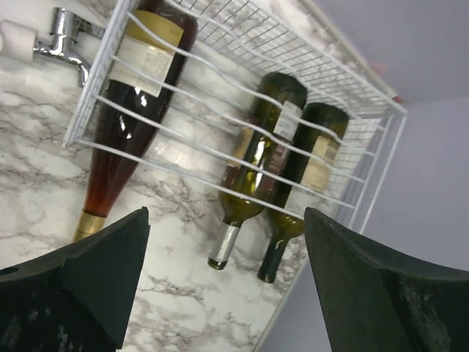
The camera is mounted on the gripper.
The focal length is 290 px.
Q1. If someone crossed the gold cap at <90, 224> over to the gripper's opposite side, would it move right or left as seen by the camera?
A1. right

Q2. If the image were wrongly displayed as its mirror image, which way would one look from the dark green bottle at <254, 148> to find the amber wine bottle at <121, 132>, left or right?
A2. right

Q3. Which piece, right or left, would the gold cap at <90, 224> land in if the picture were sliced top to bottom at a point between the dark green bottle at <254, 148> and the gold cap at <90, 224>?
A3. left

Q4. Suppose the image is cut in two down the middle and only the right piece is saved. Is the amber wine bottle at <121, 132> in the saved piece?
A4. no

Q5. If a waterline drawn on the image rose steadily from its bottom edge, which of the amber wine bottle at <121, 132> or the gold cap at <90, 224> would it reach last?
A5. the amber wine bottle

